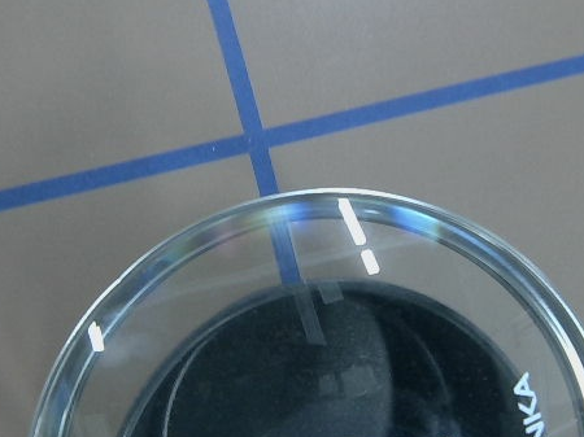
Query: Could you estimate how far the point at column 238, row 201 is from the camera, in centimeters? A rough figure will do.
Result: approximately 31 cm
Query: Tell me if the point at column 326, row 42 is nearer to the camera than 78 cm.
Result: yes
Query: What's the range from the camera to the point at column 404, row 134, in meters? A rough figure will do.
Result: approximately 0.32 m
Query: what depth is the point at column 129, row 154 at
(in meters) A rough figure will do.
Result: approximately 0.31 m
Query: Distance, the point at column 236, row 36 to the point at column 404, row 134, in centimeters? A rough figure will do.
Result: approximately 10 cm
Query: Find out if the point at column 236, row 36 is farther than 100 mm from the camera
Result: yes
